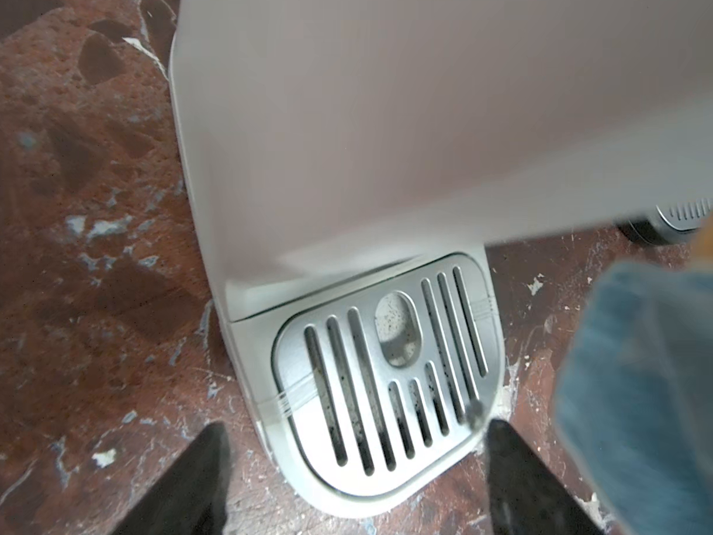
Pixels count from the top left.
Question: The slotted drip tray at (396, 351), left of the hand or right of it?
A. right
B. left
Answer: A

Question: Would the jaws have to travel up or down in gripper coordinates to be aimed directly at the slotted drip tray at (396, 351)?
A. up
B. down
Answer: B

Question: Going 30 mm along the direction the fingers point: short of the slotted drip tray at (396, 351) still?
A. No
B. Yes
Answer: B

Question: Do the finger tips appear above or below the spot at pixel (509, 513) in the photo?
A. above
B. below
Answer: A

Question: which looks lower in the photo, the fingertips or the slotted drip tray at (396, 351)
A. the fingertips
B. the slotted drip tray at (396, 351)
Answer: A

